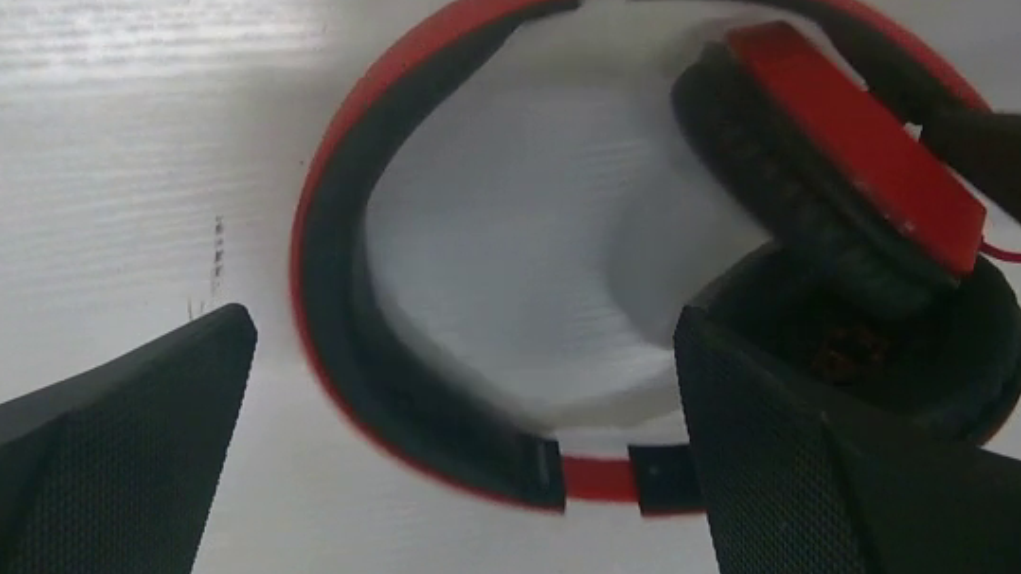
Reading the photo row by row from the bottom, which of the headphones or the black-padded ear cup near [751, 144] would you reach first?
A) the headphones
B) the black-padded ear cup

A

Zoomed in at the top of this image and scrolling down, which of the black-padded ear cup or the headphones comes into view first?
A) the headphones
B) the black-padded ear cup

B

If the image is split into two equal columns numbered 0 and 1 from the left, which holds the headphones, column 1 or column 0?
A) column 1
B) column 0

A

